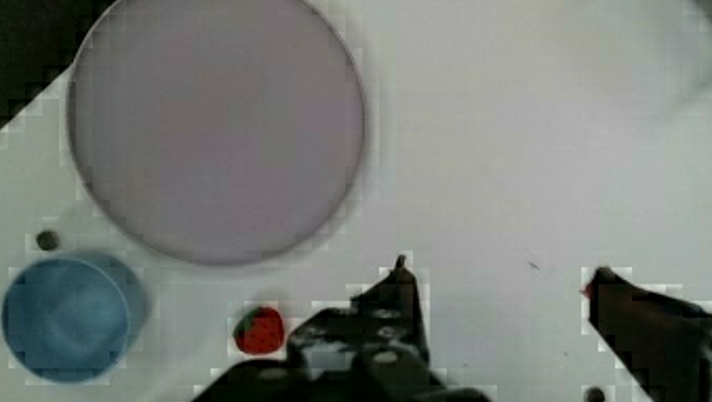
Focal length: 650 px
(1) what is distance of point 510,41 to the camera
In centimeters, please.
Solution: Point 510,41 sits about 54.2 centimeters away.
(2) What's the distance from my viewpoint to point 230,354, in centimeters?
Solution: Somewhere near 54.7 centimeters.
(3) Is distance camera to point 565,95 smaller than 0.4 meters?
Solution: No.
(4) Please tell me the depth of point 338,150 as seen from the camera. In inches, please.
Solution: Maybe 21.0 inches.
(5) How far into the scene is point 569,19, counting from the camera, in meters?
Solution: Depth: 0.542 meters.
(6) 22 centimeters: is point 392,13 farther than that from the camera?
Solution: Yes.
